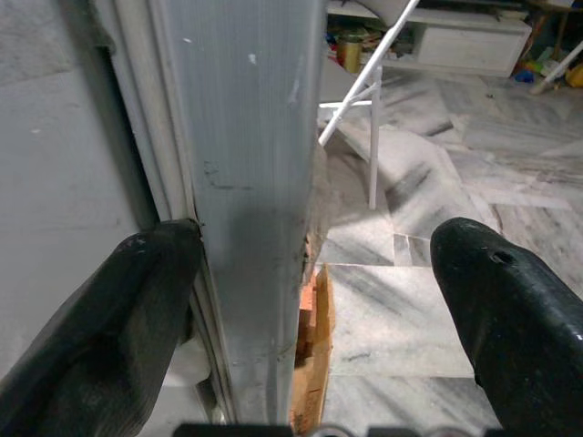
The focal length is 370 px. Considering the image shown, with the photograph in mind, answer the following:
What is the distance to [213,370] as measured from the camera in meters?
0.169

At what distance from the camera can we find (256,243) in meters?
0.103

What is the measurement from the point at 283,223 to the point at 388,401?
0.884m

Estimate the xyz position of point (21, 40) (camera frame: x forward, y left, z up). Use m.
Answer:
(0.066, 0.049, 0.032)

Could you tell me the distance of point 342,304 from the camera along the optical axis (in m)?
1.015

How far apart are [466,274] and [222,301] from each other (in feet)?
0.249

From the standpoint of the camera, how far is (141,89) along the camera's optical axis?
0.251 ft

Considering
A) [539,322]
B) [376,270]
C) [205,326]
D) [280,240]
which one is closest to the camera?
[539,322]

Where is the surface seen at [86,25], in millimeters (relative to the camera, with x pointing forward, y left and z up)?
(69, 39, 36)

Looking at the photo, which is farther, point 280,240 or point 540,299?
point 280,240

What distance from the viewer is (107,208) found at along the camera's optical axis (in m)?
0.093

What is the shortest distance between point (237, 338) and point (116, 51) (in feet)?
0.362

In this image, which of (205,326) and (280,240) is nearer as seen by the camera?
(280,240)

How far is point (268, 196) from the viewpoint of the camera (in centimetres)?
9.3

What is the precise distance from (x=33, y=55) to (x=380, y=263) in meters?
1.110

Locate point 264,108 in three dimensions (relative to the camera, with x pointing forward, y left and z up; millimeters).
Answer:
(76, 6, 23)

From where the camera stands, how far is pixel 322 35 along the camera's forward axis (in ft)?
0.237

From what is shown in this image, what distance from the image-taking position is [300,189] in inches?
3.70

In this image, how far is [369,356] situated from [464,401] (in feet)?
0.764

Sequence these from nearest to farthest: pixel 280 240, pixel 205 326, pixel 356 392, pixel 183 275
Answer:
pixel 183 275, pixel 280 240, pixel 205 326, pixel 356 392

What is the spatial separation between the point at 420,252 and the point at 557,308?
3.816ft

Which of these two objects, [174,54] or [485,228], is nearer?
[174,54]

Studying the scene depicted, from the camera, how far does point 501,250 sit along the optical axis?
0.246 feet
